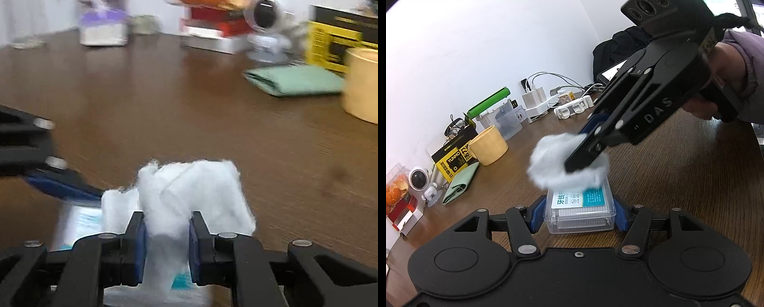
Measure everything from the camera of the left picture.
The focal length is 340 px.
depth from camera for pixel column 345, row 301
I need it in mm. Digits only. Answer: 60
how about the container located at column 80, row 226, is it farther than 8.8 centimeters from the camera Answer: Yep
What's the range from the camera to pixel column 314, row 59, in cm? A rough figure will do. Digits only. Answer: 61
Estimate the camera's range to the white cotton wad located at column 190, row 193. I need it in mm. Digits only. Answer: 145
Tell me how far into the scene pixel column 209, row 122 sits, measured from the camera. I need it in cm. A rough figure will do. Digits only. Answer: 39
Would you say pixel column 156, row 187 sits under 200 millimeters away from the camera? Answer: Yep
